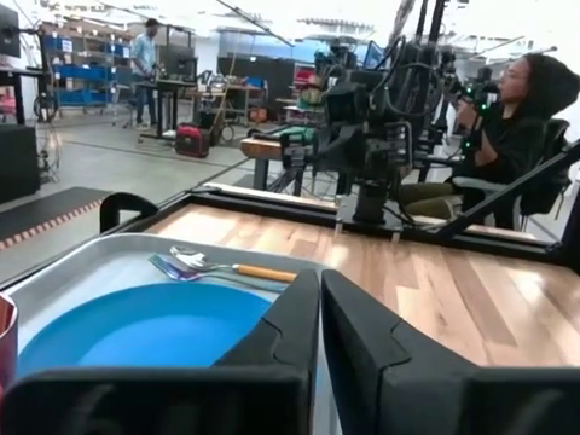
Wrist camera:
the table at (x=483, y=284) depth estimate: 0.60 metres
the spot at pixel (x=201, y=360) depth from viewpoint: 0.36 metres
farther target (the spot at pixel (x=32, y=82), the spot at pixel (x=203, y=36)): the spot at pixel (x=203, y=36)
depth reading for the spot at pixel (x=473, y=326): 0.48 metres
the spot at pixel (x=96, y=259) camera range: 0.51 metres
